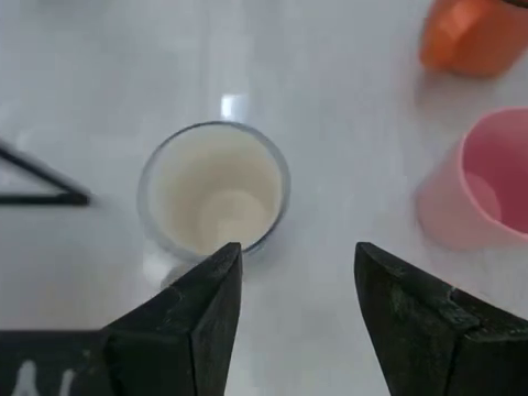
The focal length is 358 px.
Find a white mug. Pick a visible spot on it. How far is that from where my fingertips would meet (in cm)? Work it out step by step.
Where the fingertips would meet: at (302, 264), depth ≈ 11.0 cm
White mug: at (213, 189), depth ≈ 21.7 cm
Forward = object depth − fingertip depth = 21.7 − 11.0 = 10.7 cm
Right of the fingertips ≈ -4.4 cm
Down from the fingertips ≈ -2.6 cm
Total distance = √(forward² + right² + down²) = √(10.7² + (-4.4)² + (-2.6)²) = 11.9 cm
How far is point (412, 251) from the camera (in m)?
0.298
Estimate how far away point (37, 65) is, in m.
0.354
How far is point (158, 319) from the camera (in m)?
0.062
